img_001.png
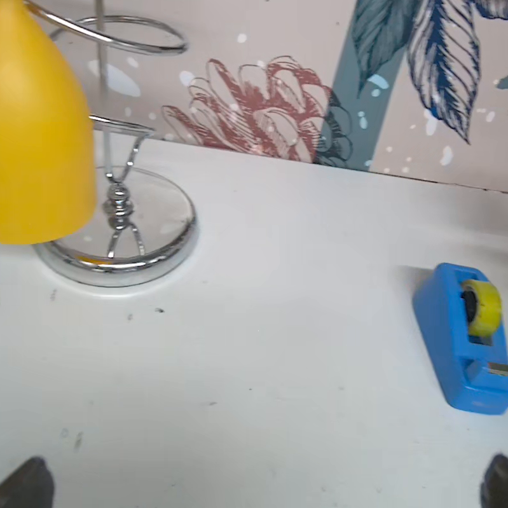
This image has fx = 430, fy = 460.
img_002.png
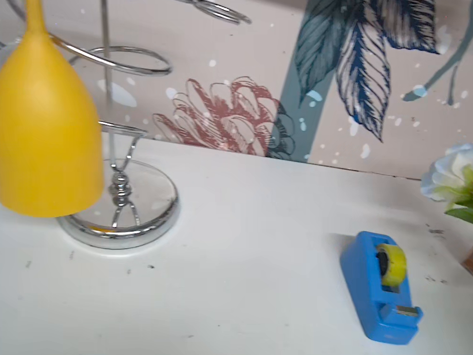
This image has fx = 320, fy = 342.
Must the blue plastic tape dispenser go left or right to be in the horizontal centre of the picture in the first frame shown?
left

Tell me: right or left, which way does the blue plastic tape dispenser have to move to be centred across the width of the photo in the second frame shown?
left

